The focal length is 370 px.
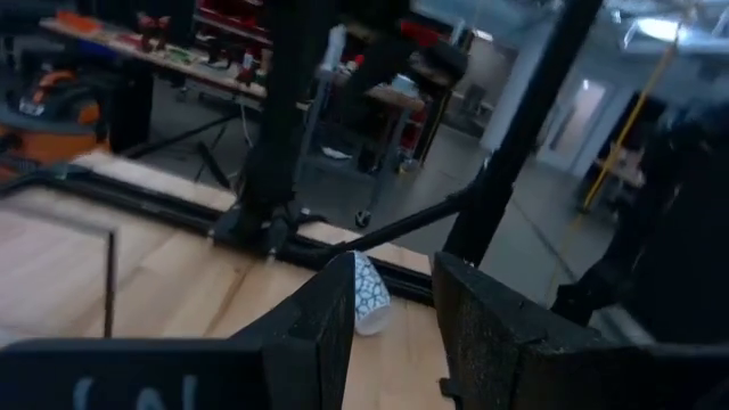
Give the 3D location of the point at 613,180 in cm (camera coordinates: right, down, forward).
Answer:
(313.8, -35.9, 466.0)

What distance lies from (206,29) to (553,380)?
390.2cm

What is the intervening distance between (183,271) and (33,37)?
321.6cm

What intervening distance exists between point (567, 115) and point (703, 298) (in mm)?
3448

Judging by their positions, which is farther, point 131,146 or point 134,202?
point 131,146

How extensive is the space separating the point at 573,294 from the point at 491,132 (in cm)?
488.4

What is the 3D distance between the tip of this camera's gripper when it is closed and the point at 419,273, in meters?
0.624

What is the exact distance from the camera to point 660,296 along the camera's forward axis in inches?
99.48

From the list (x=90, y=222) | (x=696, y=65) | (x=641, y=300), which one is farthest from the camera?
(x=696, y=65)

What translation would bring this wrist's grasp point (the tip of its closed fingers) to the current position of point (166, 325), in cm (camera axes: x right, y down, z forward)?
(-25.9, 12.5, 34.4)

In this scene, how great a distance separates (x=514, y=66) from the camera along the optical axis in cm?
491.8

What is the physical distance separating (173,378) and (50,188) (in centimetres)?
78.5

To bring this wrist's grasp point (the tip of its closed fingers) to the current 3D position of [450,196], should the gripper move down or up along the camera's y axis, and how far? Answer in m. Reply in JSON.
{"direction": "up", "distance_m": 0.039}

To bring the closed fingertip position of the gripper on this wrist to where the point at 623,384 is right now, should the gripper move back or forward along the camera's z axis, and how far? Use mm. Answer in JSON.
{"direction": "back", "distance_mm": 70}

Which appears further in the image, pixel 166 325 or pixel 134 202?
pixel 134 202

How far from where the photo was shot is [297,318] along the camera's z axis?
67 mm

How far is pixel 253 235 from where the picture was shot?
0.633 meters

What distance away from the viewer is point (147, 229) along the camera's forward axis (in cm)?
60.7

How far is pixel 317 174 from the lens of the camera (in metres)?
3.175

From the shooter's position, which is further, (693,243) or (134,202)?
(693,243)

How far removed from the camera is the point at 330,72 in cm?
251.5

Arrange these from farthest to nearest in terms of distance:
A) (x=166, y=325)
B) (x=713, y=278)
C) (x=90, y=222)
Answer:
1. (x=713, y=278)
2. (x=90, y=222)
3. (x=166, y=325)

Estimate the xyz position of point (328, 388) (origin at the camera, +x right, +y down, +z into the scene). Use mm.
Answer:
(-7, 33, 68)

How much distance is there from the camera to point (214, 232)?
62.2 centimetres

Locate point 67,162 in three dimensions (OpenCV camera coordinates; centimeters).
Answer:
(-56.5, -8.8, 68.7)

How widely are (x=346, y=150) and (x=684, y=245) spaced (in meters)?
2.481

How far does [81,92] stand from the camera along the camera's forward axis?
6.609ft
